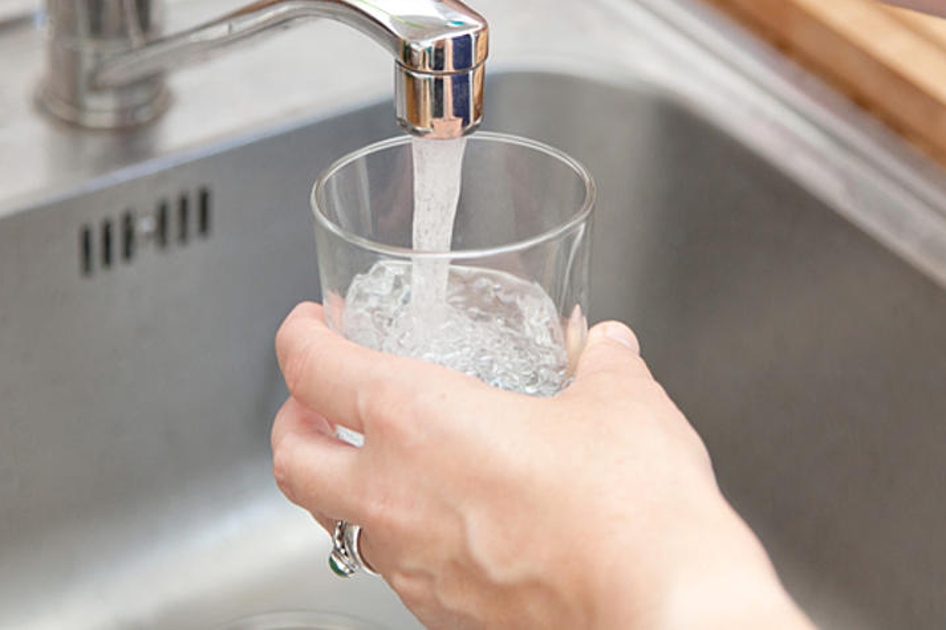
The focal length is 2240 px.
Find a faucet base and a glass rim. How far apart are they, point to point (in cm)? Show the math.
Faucet base: at (113, 110), depth ≈ 80.8 cm
Glass rim: at (455, 253), depth ≈ 59.6 cm
Offset in the image plane ≈ 13.2 cm
Depth offset = 80.8 − 59.6 = 21.2 cm
Total distance = √(offset in the image plane² + depth offset²) = √(13.2² + 21.2²) = 25.0 cm
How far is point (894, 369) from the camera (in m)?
0.799
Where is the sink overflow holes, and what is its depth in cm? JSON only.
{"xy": [145, 230], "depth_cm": 80.8}
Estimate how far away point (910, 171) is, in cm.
81.9
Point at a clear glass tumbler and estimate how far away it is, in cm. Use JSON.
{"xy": [466, 276], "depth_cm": 61.0}
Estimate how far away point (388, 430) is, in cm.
59.6
